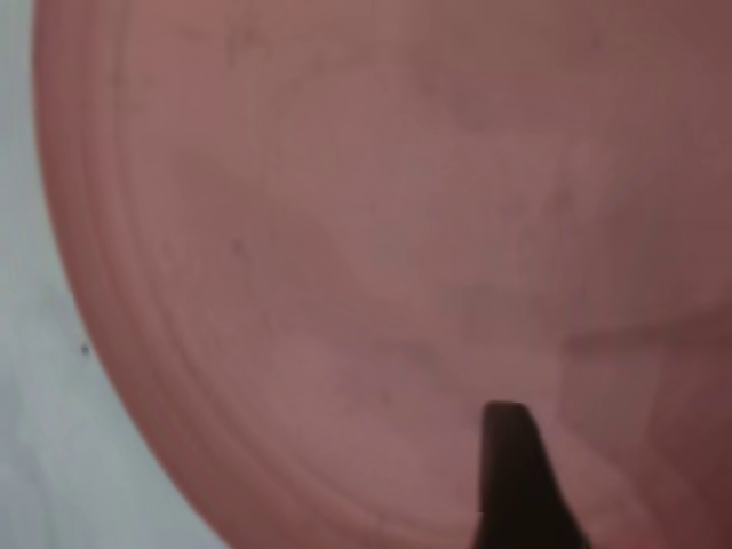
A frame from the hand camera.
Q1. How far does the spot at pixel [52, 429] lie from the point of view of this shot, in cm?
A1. around 31.3cm

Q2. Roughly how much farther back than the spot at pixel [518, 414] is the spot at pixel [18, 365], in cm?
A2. around 20.5cm

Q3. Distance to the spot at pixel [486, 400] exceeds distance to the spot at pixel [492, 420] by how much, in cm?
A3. around 3.2cm

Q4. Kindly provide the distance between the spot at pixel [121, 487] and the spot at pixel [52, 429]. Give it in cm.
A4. around 5.5cm

